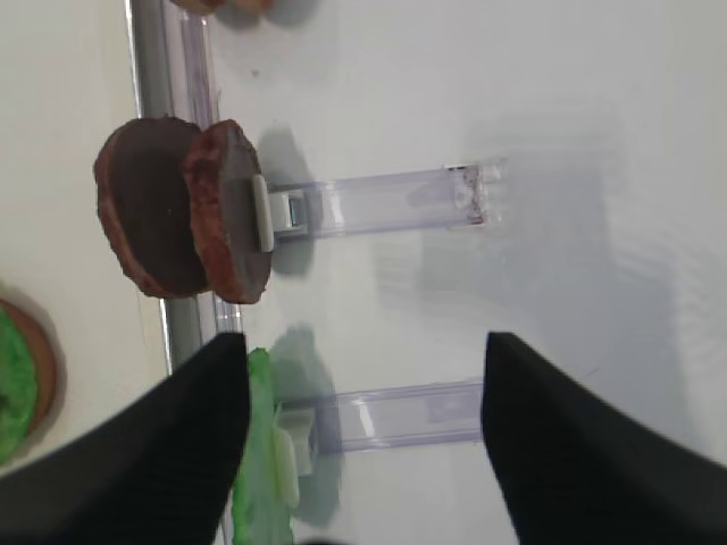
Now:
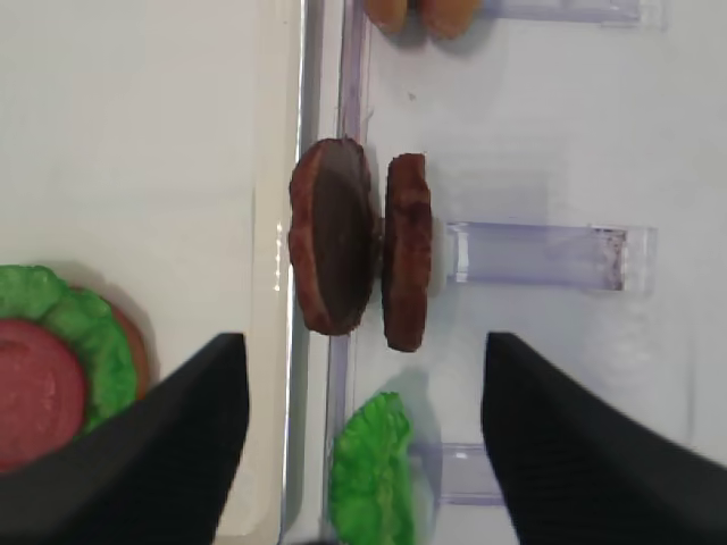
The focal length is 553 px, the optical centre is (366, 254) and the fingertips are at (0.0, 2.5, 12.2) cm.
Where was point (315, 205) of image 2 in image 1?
[115, 179]
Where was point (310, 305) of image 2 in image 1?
[132, 271]
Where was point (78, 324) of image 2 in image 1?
out of view
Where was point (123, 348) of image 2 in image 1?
[18, 342]
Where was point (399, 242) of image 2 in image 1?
[190, 199]
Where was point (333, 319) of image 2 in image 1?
[161, 282]
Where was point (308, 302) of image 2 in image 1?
[129, 268]
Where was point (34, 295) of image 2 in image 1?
out of view
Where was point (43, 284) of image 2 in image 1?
out of view
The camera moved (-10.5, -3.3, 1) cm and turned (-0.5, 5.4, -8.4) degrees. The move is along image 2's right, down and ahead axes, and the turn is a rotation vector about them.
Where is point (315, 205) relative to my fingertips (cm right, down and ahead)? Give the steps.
Match in image 1: (115, 179)
Lens distortion: small
Without the rotation = (115, 179) rotated by (0.5, -5.4, 8.4) degrees = (64, 129)
Shift in x = 64 - 315 = -251 px
Pixels from centre = 64 - 366 = -302 px
Depth = (focal length × move right - pixels from centre × move ahead) / shift = (553 × (-10.5) - (-302) × 1) / (-251) = (-5806.5 - (-302)) / (-251) = -5504.5 / (-251) = 21.9 cm
Right of the camera = (x - centre x) × depth / focal length = (315 - 366) × 21.9 / 553 = -2.0 cm
Down from the camera = (y - centre y) × depth / focal length = (205 - 254) × 21.9 / 553 = -1.9 cm
From the fingertips = (right, down, depth) - fingertips = (-2.0, -1.9, 21.9) - (0.0, 2.5, 12.2) = (-2.0, -4.4, 9.7) cm
Between the fingers? no
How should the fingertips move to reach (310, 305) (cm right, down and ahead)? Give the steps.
Match in image 1: (132, 271)
Lens distortion: small
Without the rotation = (132, 271) rotated by (0.5, -5.4, 8.4) degrees = (68, 227)
Shift in x = 68 - 310 = -242 px
Pixels from centre = 68 - 366 = -298 px
Depth = (focal length × move right - pixels from centre × move ahead) / shift = (553 × (-10.5) - (-298) × 1) / (-242) = (-5806.5 - (-298)) / (-242) = -5508.5 / (-242) = 22.8 cm
Right of the camera = (x - centre x) × depth / focal length = (310 - 366) × 22.8 / 553 = -2.3 cm
Down from the camera = (y - centre y) × depth / focal length = (305 - 254) × 22.8 / 553 = 2.1 cm
From the fingertips = (right, down, depth) - fingertips = (-2.3, 2.1, 22.8) - (0.0, 2.5, 12.2) = (-2.3, -0.4, 10.6) cm
Between the fingers? no
